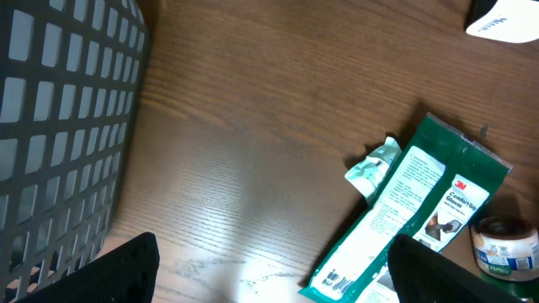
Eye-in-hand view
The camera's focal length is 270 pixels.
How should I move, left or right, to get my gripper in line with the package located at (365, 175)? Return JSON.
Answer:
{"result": "right"}
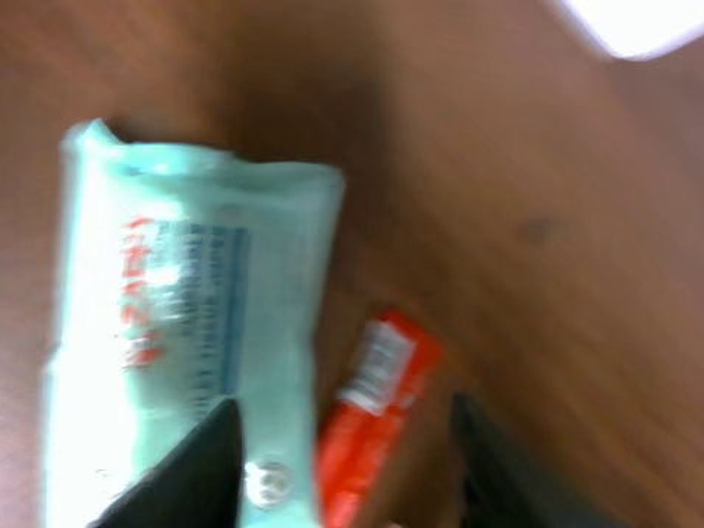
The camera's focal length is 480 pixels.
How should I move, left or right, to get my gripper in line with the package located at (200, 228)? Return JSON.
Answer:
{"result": "left"}
